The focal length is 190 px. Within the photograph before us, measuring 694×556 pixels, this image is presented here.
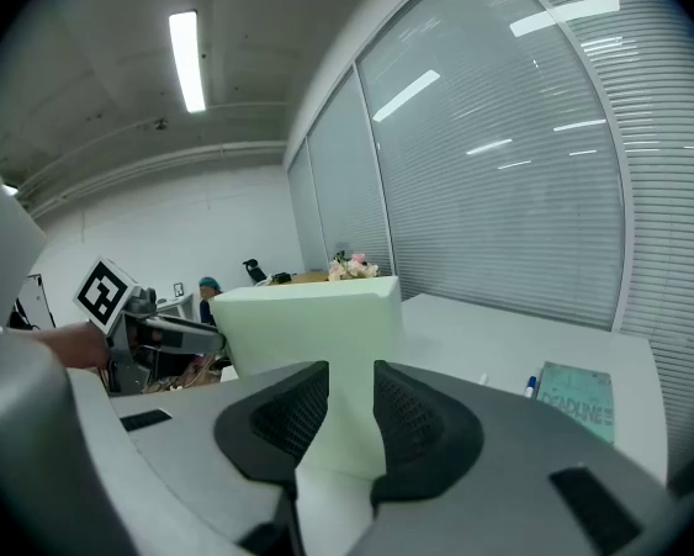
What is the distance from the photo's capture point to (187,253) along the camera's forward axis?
2.60 meters

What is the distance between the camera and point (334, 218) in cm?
184.7

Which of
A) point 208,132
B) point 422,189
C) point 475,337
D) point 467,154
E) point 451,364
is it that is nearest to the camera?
point 451,364

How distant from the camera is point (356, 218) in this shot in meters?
1.49

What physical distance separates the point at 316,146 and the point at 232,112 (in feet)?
6.38

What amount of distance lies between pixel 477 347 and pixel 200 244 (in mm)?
3698

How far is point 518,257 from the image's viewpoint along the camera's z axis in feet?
1.93

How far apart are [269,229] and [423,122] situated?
2957mm

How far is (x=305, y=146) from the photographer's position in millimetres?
2077

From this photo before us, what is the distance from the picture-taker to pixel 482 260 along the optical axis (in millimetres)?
727

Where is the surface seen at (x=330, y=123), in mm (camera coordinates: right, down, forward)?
(-153, -1449, 1456)

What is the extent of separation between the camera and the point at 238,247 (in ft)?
9.66

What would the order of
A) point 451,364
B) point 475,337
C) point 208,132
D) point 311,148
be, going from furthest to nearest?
point 208,132 > point 311,148 > point 475,337 > point 451,364

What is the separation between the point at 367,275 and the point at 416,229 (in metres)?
0.62

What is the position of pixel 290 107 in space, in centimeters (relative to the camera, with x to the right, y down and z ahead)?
(-87.4, -259.5, 219.5)

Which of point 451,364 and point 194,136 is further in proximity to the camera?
point 194,136

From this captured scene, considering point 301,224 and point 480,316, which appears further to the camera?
point 301,224

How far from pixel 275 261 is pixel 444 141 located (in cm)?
308.3

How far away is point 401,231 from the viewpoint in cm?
111.6

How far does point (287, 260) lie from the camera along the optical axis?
10.855 feet

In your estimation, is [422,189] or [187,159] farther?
[187,159]

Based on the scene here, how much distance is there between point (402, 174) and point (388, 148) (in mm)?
210

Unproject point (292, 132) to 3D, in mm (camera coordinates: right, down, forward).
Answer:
(-810, -2154, 2296)
